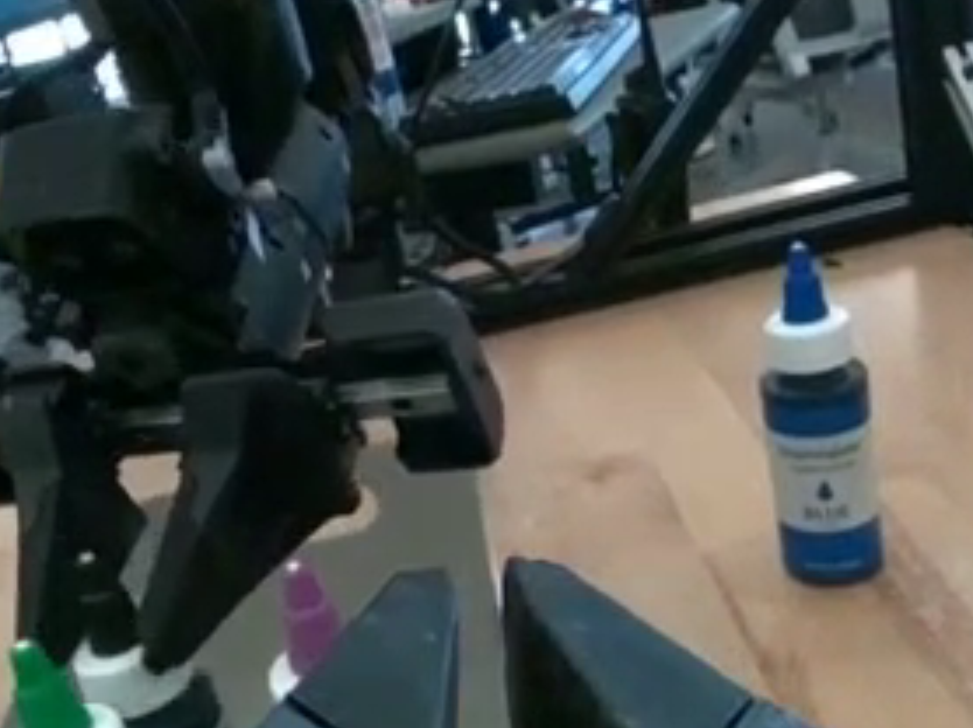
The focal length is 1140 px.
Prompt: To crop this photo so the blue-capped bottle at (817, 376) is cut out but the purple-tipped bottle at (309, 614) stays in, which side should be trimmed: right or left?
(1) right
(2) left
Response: (1) right

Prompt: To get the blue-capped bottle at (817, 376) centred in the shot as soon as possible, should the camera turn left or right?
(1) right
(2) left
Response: (1) right

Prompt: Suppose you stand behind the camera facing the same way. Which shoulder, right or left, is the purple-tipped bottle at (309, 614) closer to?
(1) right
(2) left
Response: (2) left

